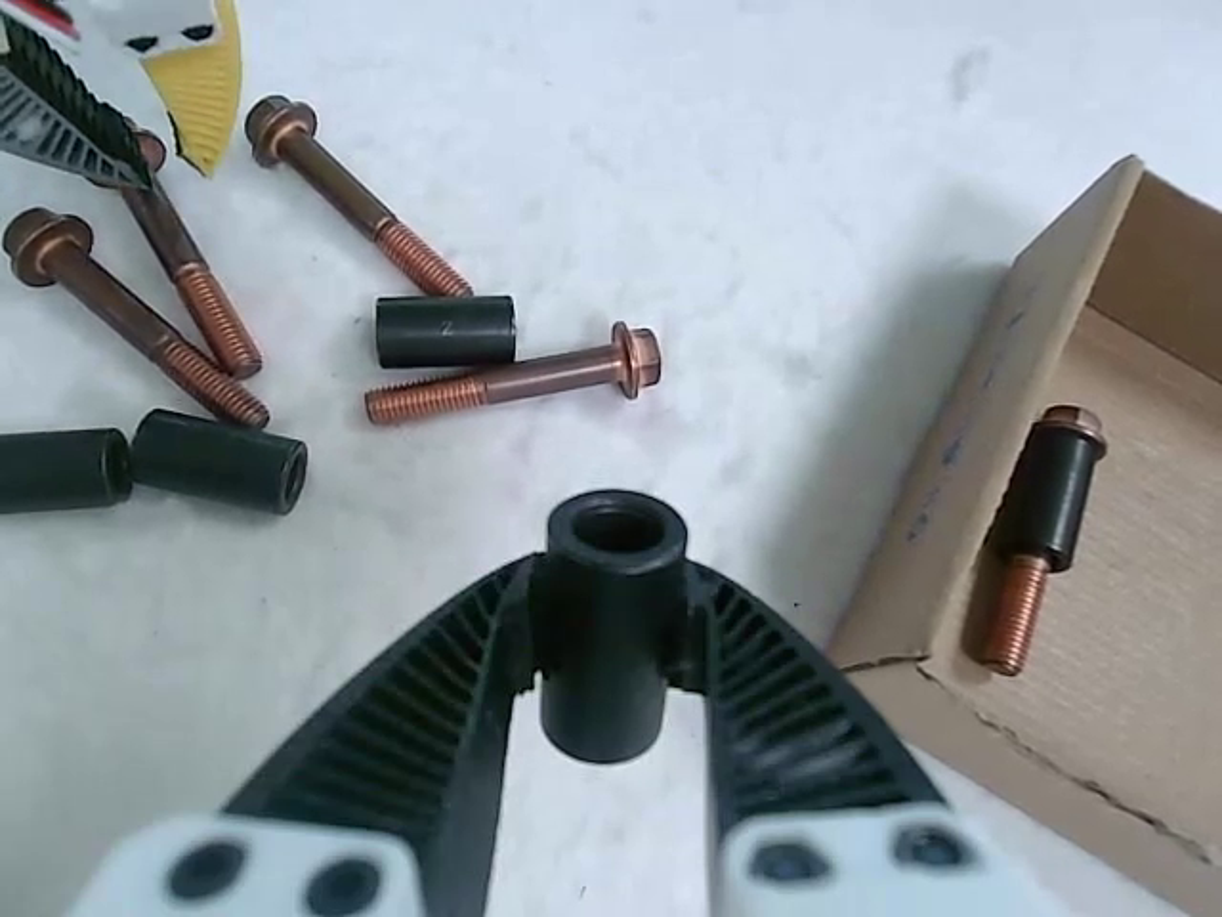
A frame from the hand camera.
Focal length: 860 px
approx. length of the black sleeve (centimetres):
3.2
measured depth of the black sleeve (centimetres):
20.4
the black sleeve breadth (centimetres):
1.6
lens-to-cardboard box distance (centimetres):
18.5
